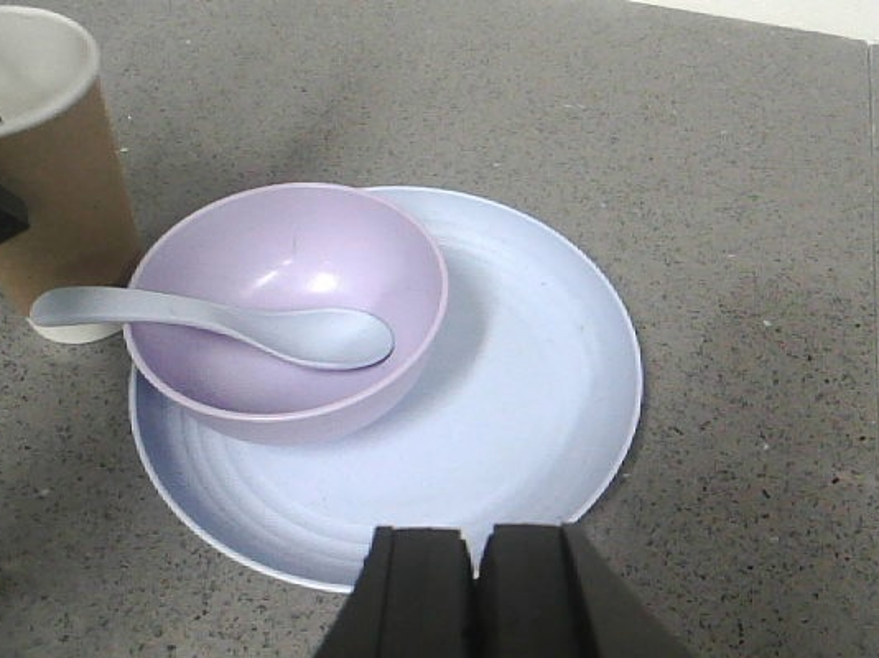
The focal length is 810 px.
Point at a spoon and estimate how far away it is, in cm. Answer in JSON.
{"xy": [331, 338], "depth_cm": 38.6}
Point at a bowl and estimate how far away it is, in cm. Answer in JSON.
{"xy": [283, 245], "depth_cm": 39.2}
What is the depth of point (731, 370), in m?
0.402
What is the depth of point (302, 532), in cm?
33.3
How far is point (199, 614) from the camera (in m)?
0.319
